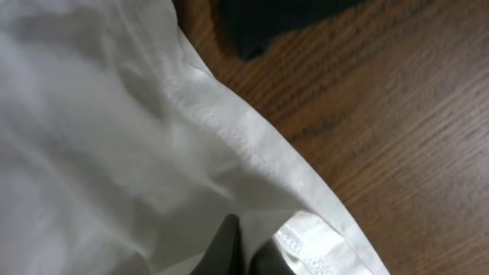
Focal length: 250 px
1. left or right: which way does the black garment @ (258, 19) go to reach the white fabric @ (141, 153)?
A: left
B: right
A
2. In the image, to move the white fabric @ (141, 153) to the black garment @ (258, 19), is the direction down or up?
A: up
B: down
A
